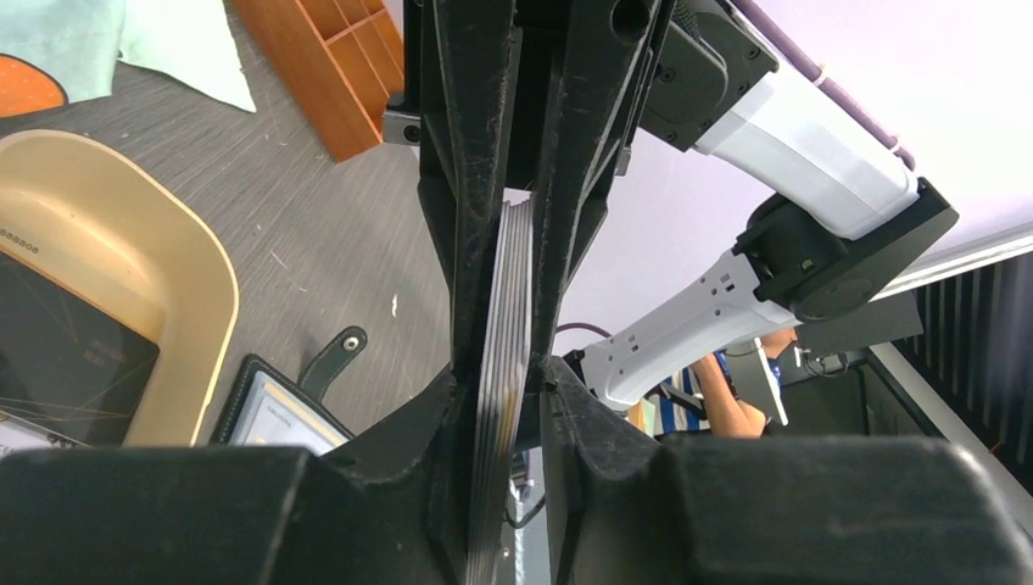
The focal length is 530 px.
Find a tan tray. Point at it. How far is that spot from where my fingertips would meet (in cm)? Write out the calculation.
Where the fingertips would meet: pixel (507, 359), depth: about 14.9 cm
Tan tray: pixel (130, 250), depth: about 23.8 cm
Forward = object depth - fingertip depth = 23.8 - 14.9 = 8.9 cm
Right of the fingertips: about -17.4 cm
Down from the fingertips: about -3.9 cm
Distance = sqrt(forward^2 + right^2 + down^2) = sqrt(8.9^2 + (-17.4)^2 + (-3.9)^2) = 19.9 cm
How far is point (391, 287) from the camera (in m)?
0.499
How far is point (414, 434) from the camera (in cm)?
8.4
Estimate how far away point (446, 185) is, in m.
0.156
